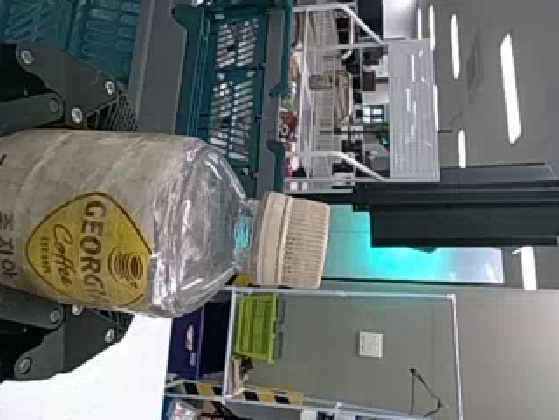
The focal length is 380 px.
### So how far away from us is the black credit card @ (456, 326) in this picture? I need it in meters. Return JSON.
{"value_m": null}

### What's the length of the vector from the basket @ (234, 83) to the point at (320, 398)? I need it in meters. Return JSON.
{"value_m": 1.93}

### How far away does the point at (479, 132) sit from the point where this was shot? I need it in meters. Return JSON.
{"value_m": 5.35}

